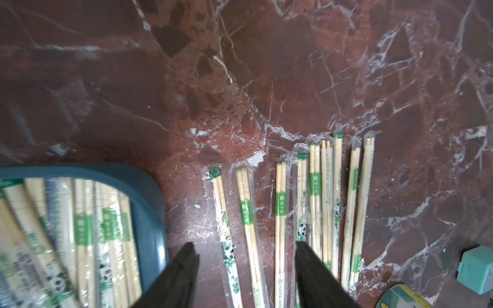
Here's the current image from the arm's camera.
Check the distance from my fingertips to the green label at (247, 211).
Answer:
92 millimeters
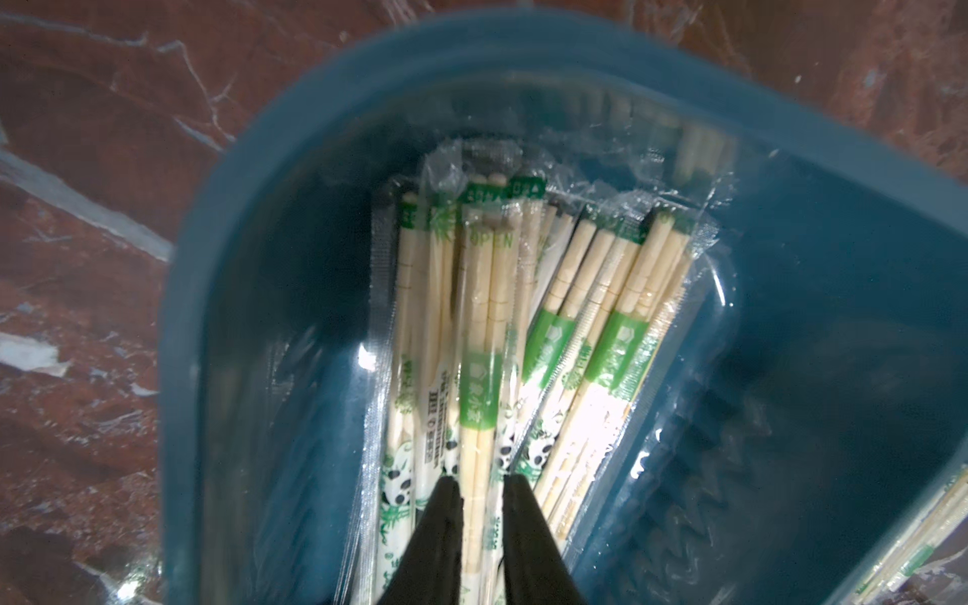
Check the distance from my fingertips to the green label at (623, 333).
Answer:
69 millimeters
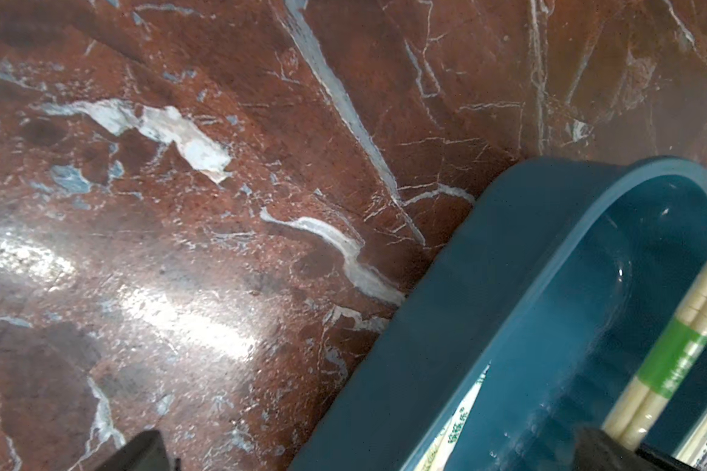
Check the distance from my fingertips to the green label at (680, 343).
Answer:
112 millimeters
